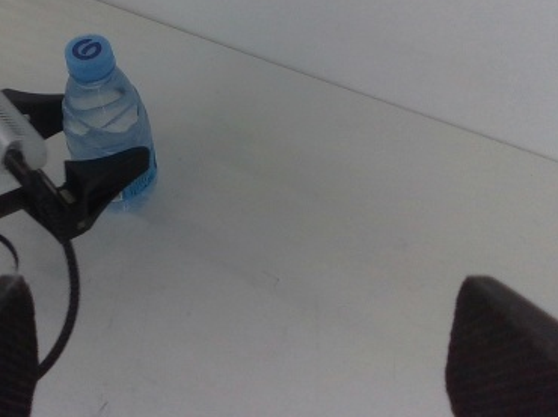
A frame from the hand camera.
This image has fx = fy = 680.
The distance from the gripper fingertips to the bottle seen at 106,116 is what?
=> 14.5 in
